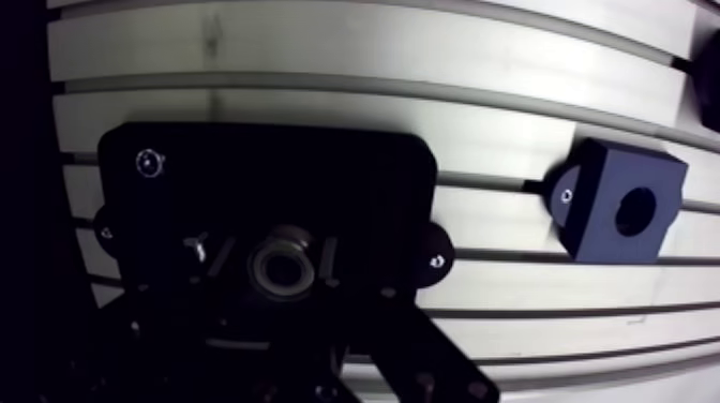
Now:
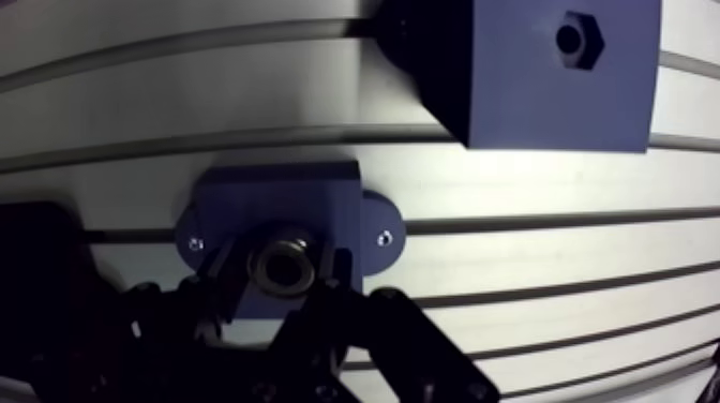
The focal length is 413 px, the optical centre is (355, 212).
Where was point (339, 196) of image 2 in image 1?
[675, 173]
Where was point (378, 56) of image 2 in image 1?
[691, 87]
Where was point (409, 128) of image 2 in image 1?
[688, 136]
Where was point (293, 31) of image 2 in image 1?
[650, 55]
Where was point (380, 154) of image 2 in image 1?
[677, 151]
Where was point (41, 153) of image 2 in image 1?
[410, 82]
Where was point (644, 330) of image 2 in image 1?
out of view
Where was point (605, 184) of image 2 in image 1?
out of view
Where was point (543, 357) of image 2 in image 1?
[699, 315]
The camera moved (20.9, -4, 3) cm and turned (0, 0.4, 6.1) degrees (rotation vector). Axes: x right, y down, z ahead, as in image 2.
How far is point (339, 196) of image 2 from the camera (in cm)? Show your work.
Same point in image 1: (675, 173)
Lens distortion: too large to triangulate
Depth by eye ≈ 17.7 cm
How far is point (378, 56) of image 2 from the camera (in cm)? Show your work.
Same point in image 1: (691, 87)
Lens distortion: too large to triangulate
Depth by eye ≈ 17.5 cm
